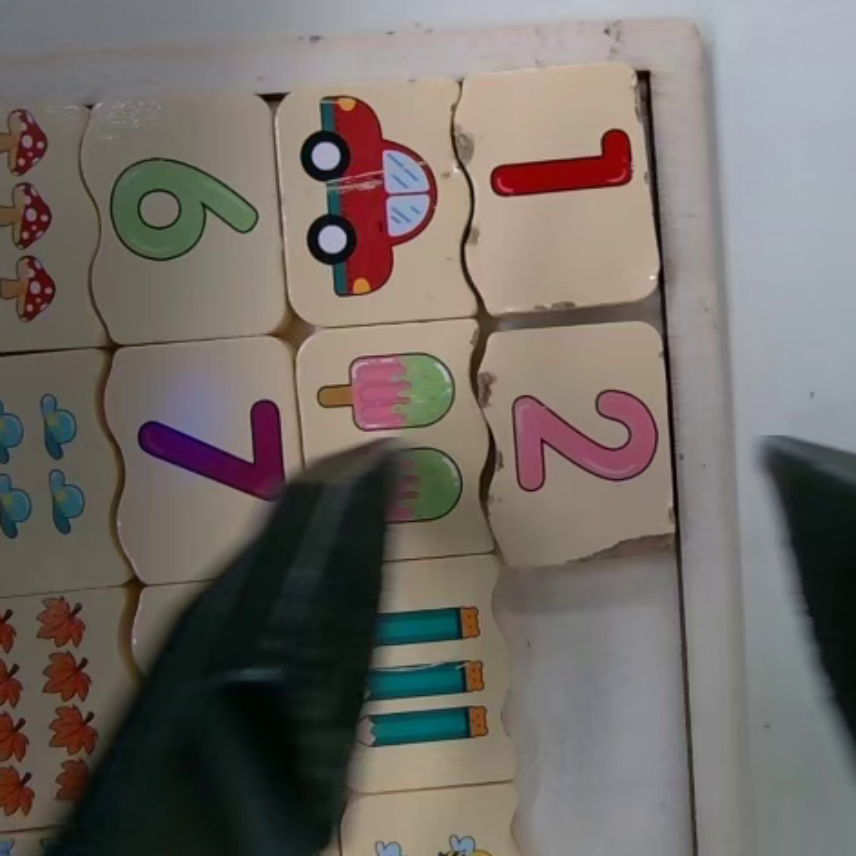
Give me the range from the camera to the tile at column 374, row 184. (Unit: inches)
4.2 inches
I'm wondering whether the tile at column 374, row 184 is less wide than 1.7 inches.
yes
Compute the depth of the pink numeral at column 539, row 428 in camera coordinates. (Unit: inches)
4.3 inches
